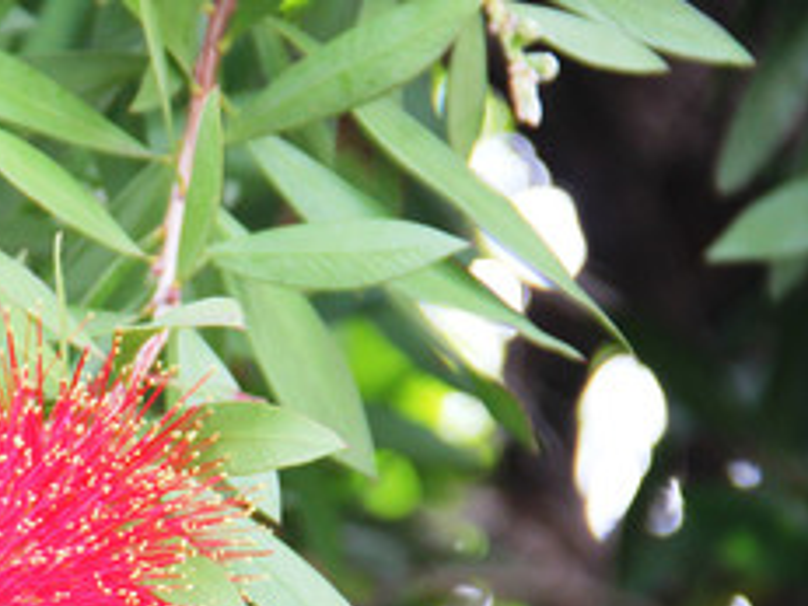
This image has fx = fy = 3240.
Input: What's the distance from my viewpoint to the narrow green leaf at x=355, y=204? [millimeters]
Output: 433 mm
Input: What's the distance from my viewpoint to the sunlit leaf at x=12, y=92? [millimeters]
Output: 416 mm
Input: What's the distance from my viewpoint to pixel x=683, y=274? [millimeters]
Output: 797 mm
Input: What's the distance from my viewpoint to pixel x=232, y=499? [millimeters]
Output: 402 mm
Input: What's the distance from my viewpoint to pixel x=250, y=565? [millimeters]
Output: 408 mm
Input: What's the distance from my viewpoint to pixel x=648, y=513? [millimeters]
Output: 680 mm
